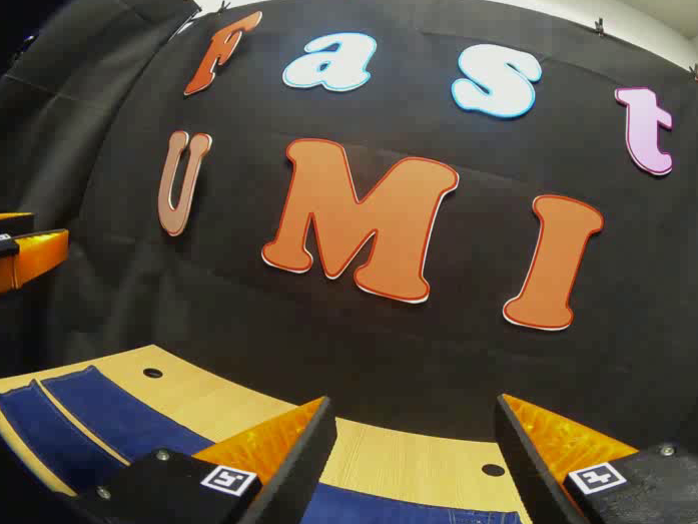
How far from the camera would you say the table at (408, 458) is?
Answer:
Estimated at 57.2 cm.
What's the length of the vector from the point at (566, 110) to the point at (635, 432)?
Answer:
About 101.6 cm.
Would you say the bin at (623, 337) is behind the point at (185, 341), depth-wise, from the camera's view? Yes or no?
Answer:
I don't see any bin in this image.
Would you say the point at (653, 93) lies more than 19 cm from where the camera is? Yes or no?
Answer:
Yes
